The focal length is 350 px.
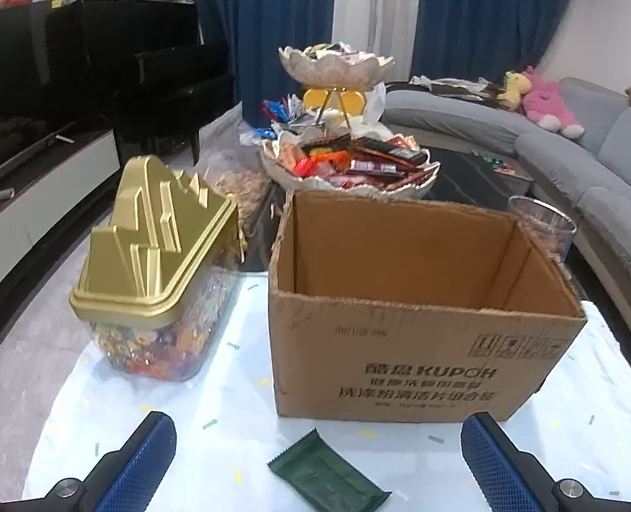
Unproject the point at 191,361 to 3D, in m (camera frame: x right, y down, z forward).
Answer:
(-0.124, 0.102, 0.320)

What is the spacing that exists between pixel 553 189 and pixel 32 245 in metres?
2.119

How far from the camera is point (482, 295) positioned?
1.223ft

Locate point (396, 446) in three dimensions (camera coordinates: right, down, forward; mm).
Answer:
(72, 166, 269)

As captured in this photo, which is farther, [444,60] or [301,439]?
[444,60]

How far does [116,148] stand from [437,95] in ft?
5.709

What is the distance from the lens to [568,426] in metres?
0.272

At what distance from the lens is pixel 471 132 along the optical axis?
1.696 metres

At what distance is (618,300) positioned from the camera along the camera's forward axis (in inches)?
33.06

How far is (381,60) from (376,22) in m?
2.082

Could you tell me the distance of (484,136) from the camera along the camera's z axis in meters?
1.688

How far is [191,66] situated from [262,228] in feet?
5.810

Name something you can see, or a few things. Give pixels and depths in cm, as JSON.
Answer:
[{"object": "green packet", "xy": [328, 483], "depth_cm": 23.4}]

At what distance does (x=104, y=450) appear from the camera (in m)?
0.245

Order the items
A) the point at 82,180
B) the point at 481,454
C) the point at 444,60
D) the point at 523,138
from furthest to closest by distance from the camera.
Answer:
the point at 444,60 > the point at 523,138 > the point at 82,180 > the point at 481,454

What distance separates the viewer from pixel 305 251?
35.5 cm

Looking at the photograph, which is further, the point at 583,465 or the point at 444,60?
the point at 444,60

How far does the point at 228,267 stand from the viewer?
1.323 feet
